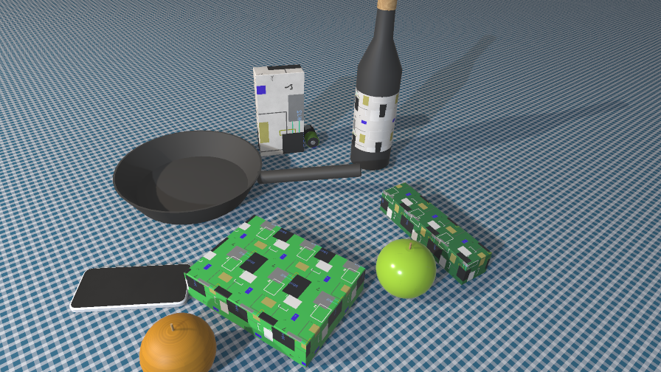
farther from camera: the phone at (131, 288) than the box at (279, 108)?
nope
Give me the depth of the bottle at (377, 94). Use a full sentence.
The depth of the bottle at (377, 94) is 74.1 cm.
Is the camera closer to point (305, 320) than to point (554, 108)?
yep
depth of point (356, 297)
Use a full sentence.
The distance between the camera and point (356, 297) comes out to 59.0 cm.
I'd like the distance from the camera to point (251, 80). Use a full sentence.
In this image, the depth of point (251, 80) is roughly 113.3 cm.
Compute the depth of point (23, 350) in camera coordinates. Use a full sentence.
From the viewpoint of this photo, point (23, 350) is 51.6 cm away.
